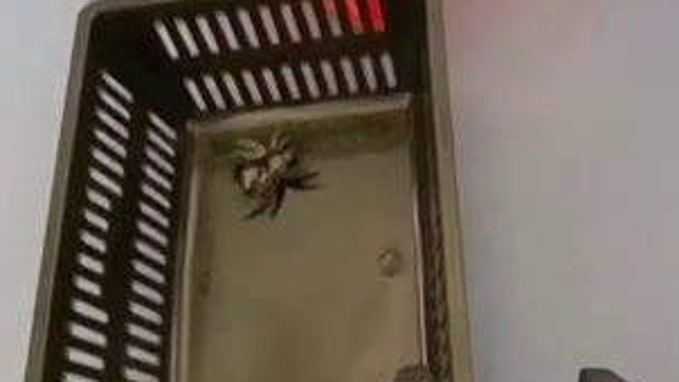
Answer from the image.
Depth of the surface at <66, 32> minus depth of the surface at <145, 124> in cm? 6.5 cm farther.
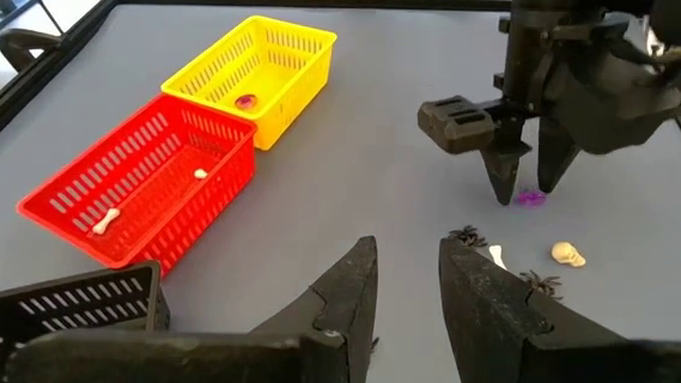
Depth of the surface at <245, 35> minus depth of the surface at <666, 54> in cm? 22.7 cm farther.
